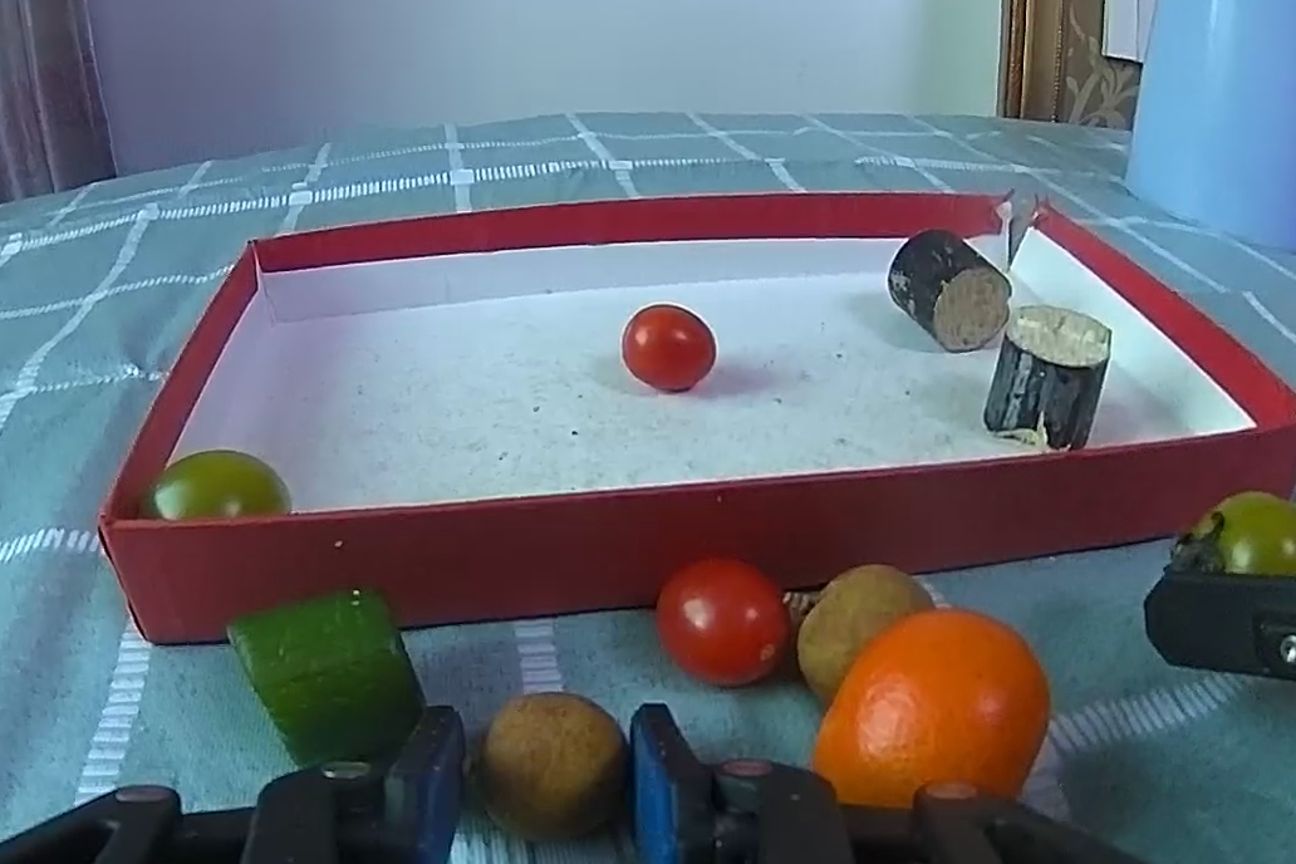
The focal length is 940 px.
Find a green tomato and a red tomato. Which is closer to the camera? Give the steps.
Green tomato: pixel (1257, 538), depth ≈ 14.4 cm
Red tomato: pixel (669, 347), depth ≈ 26.9 cm
Comparison: 14.4 < 26.9
Answer: green tomato
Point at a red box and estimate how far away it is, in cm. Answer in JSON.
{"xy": [453, 575], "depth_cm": 18.9}
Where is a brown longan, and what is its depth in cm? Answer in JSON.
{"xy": [554, 764], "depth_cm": 14.1}
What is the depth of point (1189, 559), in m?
0.153
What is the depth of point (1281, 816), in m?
0.135
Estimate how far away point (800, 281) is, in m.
0.349
